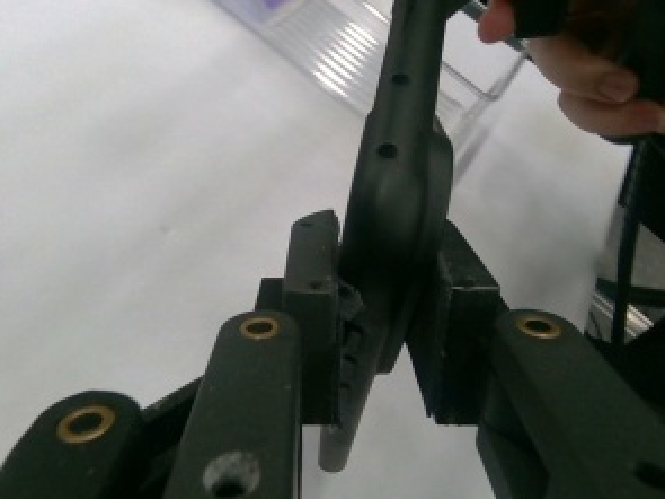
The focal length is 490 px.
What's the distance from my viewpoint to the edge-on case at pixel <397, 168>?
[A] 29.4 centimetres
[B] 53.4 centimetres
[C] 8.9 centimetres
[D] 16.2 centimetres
C
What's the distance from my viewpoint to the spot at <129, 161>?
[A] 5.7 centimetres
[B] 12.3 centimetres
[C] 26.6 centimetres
C
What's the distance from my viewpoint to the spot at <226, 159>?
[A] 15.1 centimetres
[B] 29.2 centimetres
B
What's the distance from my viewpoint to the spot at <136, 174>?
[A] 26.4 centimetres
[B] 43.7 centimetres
A
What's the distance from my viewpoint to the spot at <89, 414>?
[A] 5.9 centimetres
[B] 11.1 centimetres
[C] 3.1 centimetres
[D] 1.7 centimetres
A
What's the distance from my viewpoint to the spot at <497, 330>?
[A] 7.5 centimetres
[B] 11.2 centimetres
A
